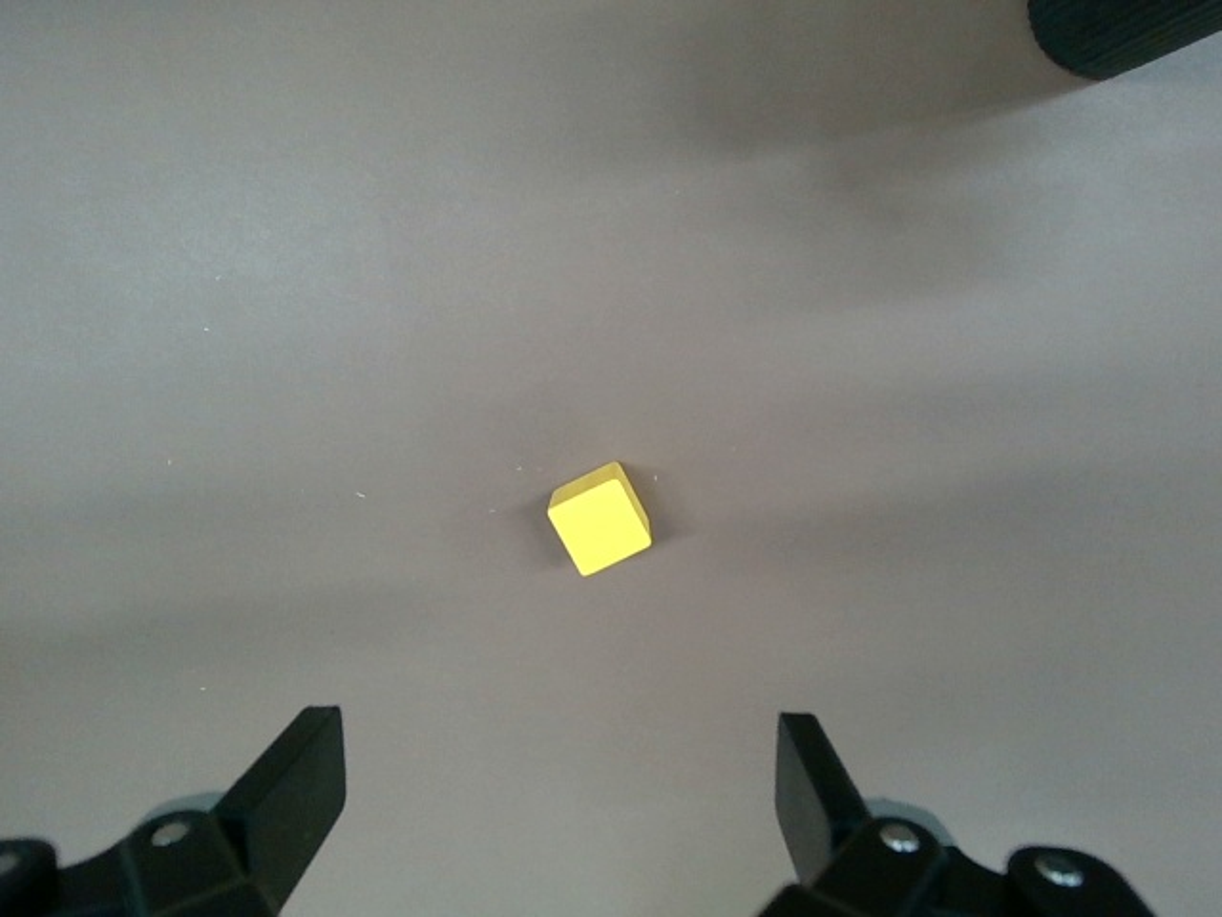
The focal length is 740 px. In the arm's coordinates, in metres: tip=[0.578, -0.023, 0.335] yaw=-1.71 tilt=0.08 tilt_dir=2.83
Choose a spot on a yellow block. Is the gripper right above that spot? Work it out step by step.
Yellow block: at (600, 520)
Where the gripper would land: (601, 453)
Gap right in the image ≈ 0.000 m
Gap up in the image ≈ -0.033 m
Image right, in the arm's axes = (cos(yaw), sin(yaw)) = (cos(-1.71), sin(-1.71)) = (-0.139, -0.990)
Image up, in the arm's axes = (-sin(yaw), cos(yaw)) = (0.990, -0.139)
Move = gap right × image right + gap up × image up = 0.000 × (-0.139, -0.990) + (-0.033) × (0.990, -0.139) = (-0.033, 0.005) m
Target = tip + move = (0.578, -0.023) + (-0.033, 0.005) = (0.545, -0.018) m
Length of the move = √((-0.033)² + 0.005²) = 0.033 m
Lined up (within 0.02 m)? 0.033 ≥ 0.02, so no
